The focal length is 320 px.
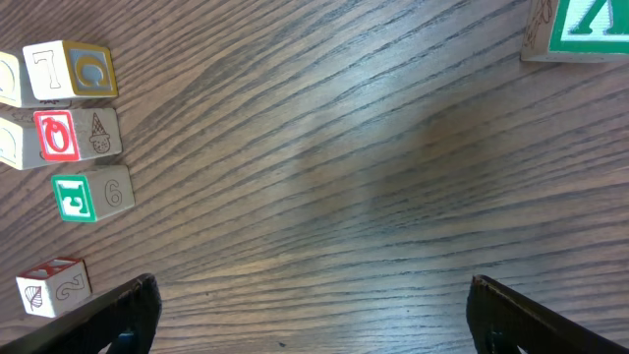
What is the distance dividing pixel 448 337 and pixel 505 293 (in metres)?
0.119

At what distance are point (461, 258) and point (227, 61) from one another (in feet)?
0.535

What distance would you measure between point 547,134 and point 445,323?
0.110 m

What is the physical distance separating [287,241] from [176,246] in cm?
8.3

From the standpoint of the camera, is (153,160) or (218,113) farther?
(153,160)

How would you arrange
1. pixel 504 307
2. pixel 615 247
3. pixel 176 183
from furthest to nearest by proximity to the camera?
pixel 176 183 > pixel 615 247 > pixel 504 307

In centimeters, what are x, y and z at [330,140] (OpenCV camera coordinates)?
(1.0, -1.9, 16.9)

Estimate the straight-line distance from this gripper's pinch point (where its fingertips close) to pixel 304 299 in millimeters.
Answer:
112

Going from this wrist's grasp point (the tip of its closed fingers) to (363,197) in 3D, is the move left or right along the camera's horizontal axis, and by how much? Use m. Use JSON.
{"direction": "right", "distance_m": 0.028}

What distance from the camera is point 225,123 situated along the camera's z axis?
0.185 meters

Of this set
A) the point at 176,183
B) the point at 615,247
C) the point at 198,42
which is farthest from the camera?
the point at 176,183

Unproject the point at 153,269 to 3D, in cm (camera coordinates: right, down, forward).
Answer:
(-11.4, 6.8, 23.0)

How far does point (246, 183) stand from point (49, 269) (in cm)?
17.5

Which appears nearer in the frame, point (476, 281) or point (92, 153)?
point (476, 281)

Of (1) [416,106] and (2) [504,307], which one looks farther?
(1) [416,106]

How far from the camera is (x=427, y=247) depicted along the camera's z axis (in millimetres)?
168

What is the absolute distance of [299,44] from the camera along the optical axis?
0.162m

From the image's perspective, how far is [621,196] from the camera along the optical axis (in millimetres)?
138

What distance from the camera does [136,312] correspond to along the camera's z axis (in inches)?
3.26

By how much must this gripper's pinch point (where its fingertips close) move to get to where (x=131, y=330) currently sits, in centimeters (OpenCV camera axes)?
(-4.6, 0.5, -1.3)

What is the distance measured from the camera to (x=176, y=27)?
0.180 meters

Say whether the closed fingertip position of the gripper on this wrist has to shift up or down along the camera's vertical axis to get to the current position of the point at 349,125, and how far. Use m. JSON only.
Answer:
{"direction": "up", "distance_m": 0.061}

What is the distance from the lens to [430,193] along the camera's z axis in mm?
161

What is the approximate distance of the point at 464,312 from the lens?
0.170m

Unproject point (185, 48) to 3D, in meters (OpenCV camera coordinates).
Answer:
(-0.072, -0.072, 0.181)

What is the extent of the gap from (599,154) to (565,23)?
0.066 metres

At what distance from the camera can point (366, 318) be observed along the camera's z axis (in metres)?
0.189
